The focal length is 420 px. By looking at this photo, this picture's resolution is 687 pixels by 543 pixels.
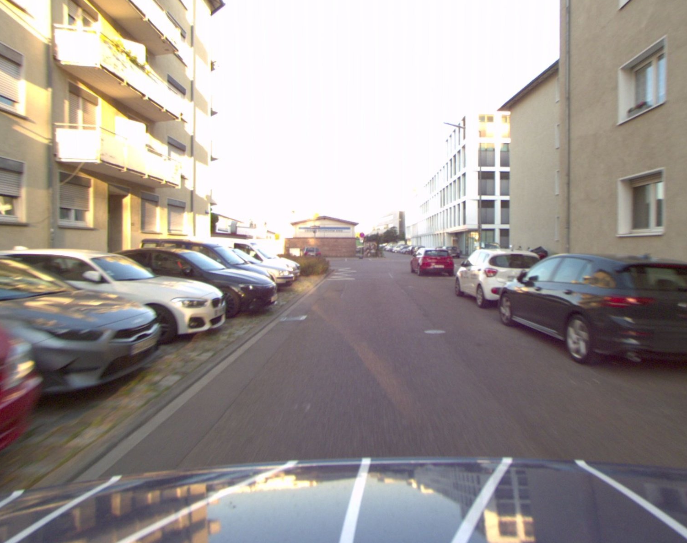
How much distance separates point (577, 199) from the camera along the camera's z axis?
519 inches

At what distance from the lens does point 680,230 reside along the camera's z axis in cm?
870

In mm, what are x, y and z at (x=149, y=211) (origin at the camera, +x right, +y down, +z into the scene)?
(-7969, -2528, 17685)

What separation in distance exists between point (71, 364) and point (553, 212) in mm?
26085

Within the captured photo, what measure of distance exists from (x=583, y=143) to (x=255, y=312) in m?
11.3

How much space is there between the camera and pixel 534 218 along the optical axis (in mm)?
26982

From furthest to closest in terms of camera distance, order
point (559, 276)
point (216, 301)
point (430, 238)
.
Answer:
point (430, 238) → point (216, 301) → point (559, 276)

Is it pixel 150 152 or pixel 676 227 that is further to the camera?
pixel 150 152

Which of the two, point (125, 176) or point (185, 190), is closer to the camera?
point (125, 176)

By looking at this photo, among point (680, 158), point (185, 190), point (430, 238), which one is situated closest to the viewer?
point (680, 158)

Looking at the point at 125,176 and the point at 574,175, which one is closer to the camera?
the point at 574,175

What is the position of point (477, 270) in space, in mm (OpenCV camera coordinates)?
(3686, -32, 11176)

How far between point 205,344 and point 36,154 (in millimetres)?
8567

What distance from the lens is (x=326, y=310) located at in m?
11.2

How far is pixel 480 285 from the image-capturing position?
10300mm

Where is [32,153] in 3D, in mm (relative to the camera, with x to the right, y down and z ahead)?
(-8275, -3152, 11493)

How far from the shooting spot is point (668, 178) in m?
9.00

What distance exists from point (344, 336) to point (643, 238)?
28.0ft

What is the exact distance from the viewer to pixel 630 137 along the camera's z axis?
33.7 feet

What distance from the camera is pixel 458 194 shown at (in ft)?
175

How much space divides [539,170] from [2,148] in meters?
26.5

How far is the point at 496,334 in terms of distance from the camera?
800 cm

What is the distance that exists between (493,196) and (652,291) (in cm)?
4658
